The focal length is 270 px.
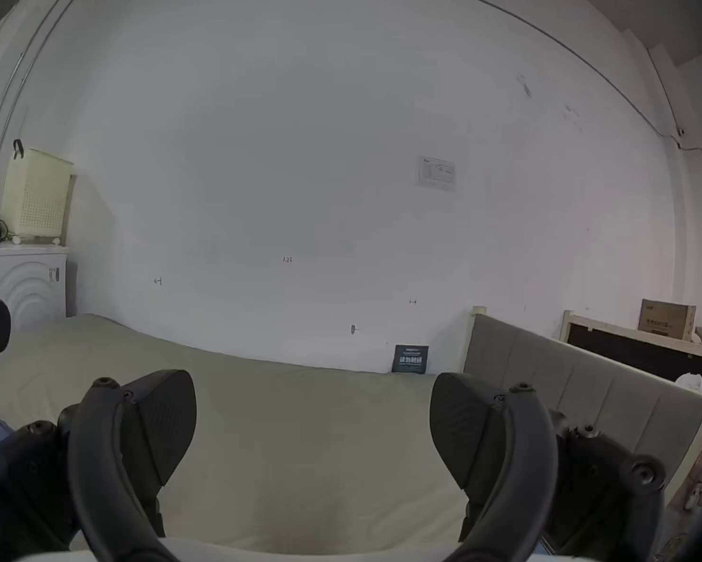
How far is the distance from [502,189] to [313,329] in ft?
4.065

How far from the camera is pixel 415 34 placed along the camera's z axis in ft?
3.773

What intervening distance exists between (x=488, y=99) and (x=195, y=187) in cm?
172.6

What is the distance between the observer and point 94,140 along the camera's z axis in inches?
37.22

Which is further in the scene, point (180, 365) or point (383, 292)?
point (383, 292)

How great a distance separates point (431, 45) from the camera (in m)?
1.169

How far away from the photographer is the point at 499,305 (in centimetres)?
134.6

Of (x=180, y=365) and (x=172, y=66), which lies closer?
(x=180, y=365)

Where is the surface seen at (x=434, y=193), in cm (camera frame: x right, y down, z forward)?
(41.9, -41.8, 124.5)

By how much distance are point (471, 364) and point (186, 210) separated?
5.064 ft

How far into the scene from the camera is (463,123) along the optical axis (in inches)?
48.62

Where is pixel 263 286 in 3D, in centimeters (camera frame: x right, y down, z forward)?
(-39.1, 3.1, 117.1)

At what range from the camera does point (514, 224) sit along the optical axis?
1.330 meters

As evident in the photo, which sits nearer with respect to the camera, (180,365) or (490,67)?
(180,365)

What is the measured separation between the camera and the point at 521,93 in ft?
4.219

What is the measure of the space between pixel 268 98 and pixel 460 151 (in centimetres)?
102.7

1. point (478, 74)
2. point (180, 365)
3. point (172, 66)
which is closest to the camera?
point (180, 365)

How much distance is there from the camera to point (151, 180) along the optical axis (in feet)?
3.430

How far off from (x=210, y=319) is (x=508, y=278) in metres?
1.544

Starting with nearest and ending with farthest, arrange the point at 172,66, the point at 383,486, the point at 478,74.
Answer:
the point at 383,486 < the point at 172,66 < the point at 478,74

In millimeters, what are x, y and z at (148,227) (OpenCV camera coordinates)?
(-1004, -249, 1066)

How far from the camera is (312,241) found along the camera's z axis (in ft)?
3.887

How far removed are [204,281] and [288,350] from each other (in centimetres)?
51.0
